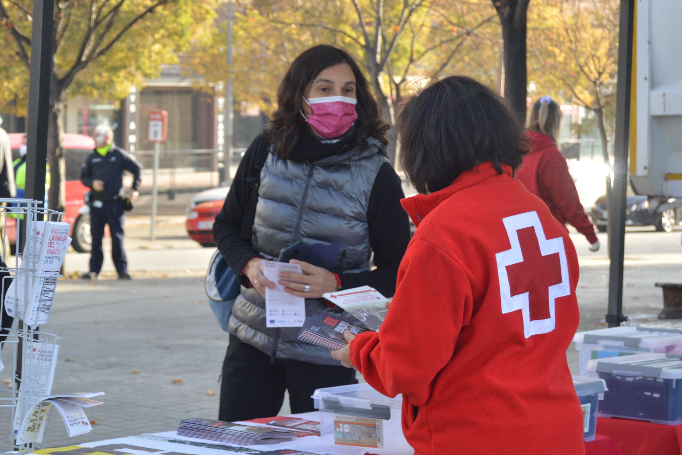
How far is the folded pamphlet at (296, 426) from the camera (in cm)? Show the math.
Opposite edges: (264, 423), (320, 432)
Real span ≈ 18.1 cm
Span in the image = √((320 - 264)² + (432 - 423)²) = 57 px
Focal length ≈ 1020 px
Distance = focal length × real span / span in the image = 1020 × 18.1 / 57 = 323.9 cm
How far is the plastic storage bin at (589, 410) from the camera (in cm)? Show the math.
Opposite edges: (582, 376), (594, 440)
Real span ≈ 19.9 cm
Span in the image = √((594 - 582)² + (440 - 376)²) = 65 px
Distance = focal length × real span / span in the image = 1020 × 19.9 / 65 = 312.3 cm
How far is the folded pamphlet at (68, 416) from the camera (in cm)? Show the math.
Opposite edges: (15, 444), (103, 392)
Real span ≈ 22.9 cm
Span in the image = √((103 - 15)² + (444 - 392)²) = 102 px
Distance = focal length × real span / span in the image = 1020 × 22.9 / 102 = 229.0 cm
